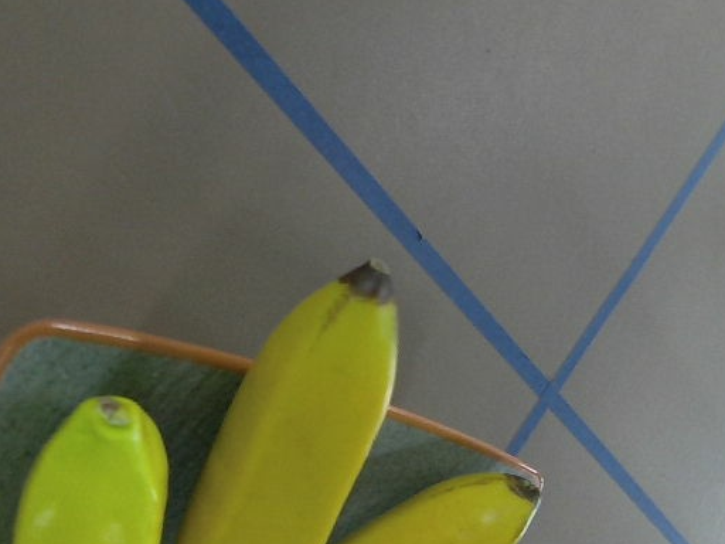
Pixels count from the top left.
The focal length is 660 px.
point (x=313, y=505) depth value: 16.8 cm
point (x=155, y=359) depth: 16.8 cm
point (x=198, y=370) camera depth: 17.7 cm
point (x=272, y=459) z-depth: 16.1 cm
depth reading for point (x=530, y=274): 33.0 cm
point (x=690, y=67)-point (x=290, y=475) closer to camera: point (x=290, y=475)
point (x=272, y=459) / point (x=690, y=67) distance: 33.0 cm
